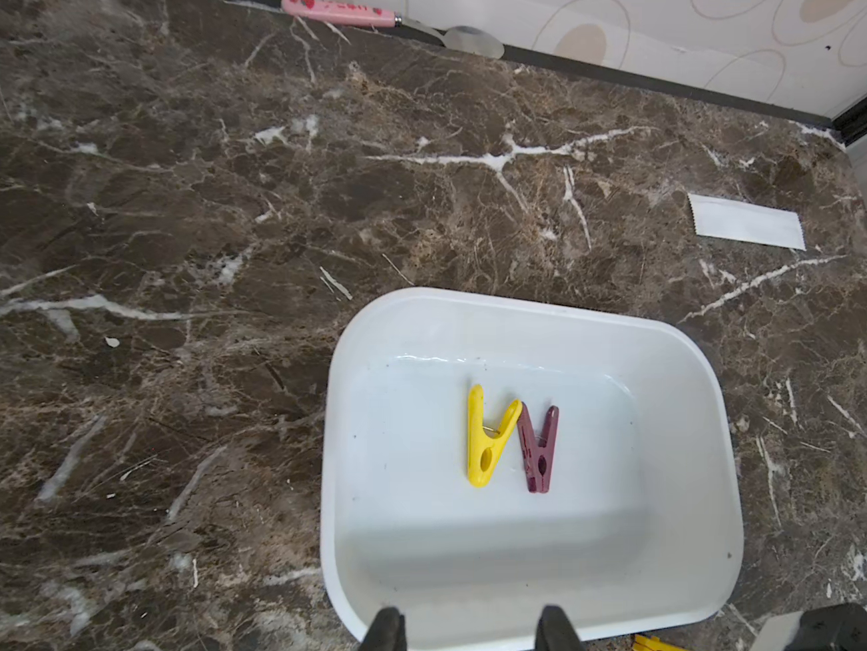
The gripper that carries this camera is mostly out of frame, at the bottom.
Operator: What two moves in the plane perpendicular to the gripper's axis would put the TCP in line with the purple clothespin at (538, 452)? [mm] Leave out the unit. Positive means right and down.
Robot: (+46, +80)
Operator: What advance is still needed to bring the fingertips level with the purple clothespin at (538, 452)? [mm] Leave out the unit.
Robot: 175
